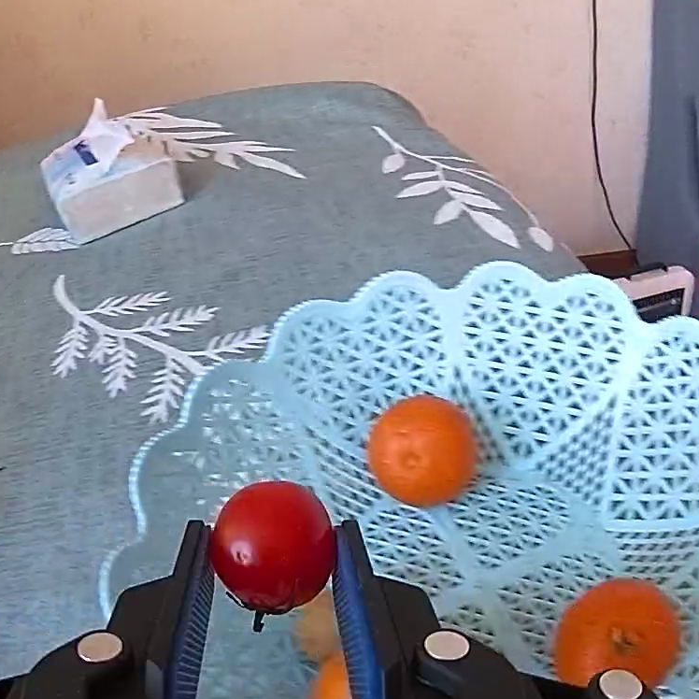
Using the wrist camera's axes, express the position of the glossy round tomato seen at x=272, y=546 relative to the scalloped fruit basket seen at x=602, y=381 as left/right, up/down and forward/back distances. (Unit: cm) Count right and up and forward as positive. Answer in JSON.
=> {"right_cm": -12.5, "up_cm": -3.5, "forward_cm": -8.1}
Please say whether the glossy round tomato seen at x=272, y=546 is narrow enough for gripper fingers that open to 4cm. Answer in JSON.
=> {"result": true}
